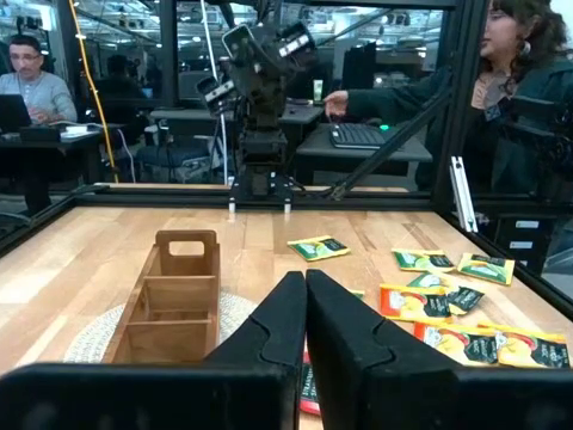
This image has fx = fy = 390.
**At what distance from the camera does the spot at (488, 325) appear? A rough figure will do. Don't use digits.**
forty-one centimetres

**Is the spot at (416, 274) more remote from the camera than the spot at (76, 85)? Yes or no?**
no

**Given the spot at (227, 81) and the spot at (80, 405), return the one closer to the camera.**
the spot at (80, 405)

**How far does the spot at (34, 197) lie from the point of view of this shot? A rough figure will do. Don't use digits.**
two hundred twenty-eight centimetres

